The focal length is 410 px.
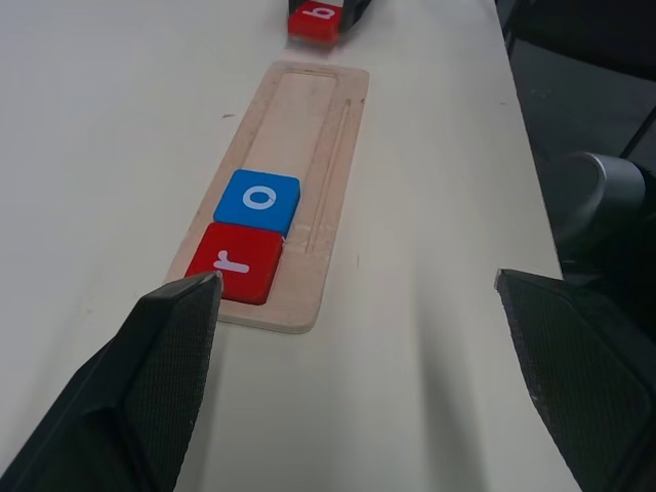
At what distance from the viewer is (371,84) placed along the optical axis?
0.220 metres

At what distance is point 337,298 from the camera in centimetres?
14.0

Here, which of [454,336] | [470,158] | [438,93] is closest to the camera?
[454,336]

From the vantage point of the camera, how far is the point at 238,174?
16.0cm

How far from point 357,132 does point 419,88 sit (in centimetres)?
5.9

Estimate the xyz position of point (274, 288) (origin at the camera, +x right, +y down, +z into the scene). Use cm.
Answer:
(-1.8, 1.3, 13.4)

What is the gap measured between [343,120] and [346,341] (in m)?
0.110

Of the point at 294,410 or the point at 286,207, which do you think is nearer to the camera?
the point at 294,410

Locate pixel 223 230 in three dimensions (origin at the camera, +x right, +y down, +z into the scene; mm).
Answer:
(-37, -6, 143)

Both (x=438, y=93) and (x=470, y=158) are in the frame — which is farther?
(x=438, y=93)

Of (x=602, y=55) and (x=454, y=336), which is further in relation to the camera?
(x=602, y=55)

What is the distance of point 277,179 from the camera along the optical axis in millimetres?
158

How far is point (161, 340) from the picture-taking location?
0.068 m

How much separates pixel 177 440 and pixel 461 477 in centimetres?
7.8

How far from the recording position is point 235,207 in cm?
14.9

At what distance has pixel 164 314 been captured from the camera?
0.072 meters

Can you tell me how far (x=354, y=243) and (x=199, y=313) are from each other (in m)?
0.078

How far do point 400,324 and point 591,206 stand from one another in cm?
28.0

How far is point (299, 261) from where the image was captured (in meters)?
0.141

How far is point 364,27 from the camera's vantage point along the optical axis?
0.262m

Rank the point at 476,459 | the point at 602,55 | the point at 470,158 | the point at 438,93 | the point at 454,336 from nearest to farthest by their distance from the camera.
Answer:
the point at 476,459, the point at 454,336, the point at 470,158, the point at 438,93, the point at 602,55

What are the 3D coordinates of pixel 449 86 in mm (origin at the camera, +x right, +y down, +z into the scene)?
(67, -90, 222)

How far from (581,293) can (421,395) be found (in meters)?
0.061
